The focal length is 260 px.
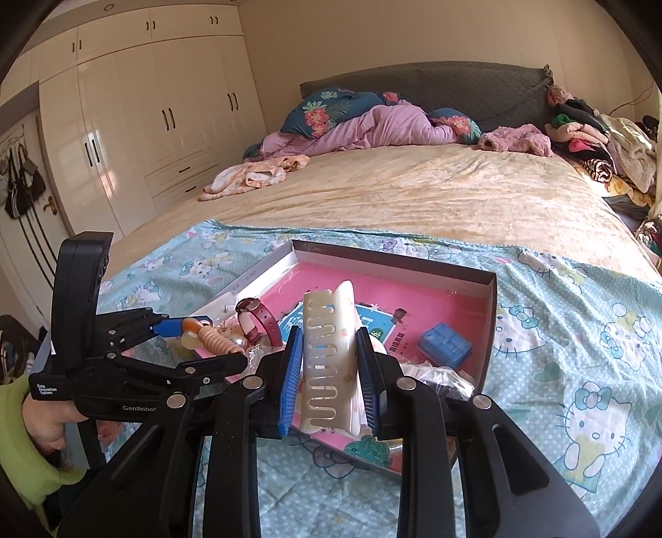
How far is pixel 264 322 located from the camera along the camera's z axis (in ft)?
0.719

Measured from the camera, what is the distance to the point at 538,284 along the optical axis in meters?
0.250

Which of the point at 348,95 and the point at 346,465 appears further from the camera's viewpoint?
the point at 348,95

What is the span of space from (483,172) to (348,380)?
0.833m

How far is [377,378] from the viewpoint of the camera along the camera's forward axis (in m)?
0.081

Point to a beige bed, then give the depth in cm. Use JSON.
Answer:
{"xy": [414, 195], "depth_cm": 57.2}

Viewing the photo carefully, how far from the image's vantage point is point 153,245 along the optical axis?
2.284 feet

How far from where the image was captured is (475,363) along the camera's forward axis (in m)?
0.196

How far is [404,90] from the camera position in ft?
4.967

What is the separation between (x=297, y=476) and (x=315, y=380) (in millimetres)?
119

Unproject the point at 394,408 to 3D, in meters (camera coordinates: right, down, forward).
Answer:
(0.021, 0.043, 0.070)

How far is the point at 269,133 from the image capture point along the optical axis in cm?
266.7

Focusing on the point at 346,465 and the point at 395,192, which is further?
the point at 395,192

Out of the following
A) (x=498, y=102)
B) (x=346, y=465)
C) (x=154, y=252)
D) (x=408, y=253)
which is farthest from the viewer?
(x=498, y=102)

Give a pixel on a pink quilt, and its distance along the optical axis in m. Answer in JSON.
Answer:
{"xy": [372, 123], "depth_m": 1.264}

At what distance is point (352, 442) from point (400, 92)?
6.909ft

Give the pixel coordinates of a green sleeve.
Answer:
[25,438]

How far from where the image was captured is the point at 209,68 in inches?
69.99

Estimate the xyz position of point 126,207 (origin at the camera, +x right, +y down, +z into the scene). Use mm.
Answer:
(-1703, -543, 1581)

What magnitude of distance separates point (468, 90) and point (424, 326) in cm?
189.3

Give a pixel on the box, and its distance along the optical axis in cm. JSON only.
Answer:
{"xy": [491, 314], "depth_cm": 21.2}
